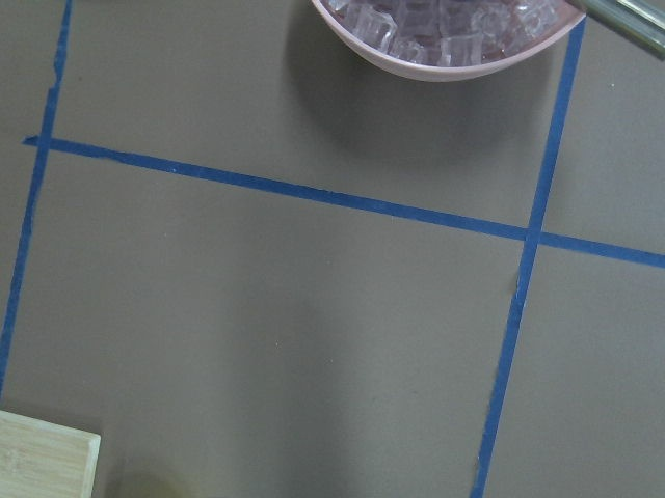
**If I'm looking through this camera, how far away is the point at <626, 331>? Tell me briefly.**
0.367 m or so.

**Between the point at <310, 165> and the point at <267, 414>, how far is it? Tell me briefly.**
About 0.203 m.

**Depth reading at the point at <355, 310>? Answer in a sentence.**
I'd estimate 0.380 m.

**Please tell me the depth of the point at <376, 153> as seen from the camera. Answer in a sentence.**
I'd say 0.377 m.

**what depth is the point at <310, 165> at
Tell me briefly.**
Around 0.381 m.

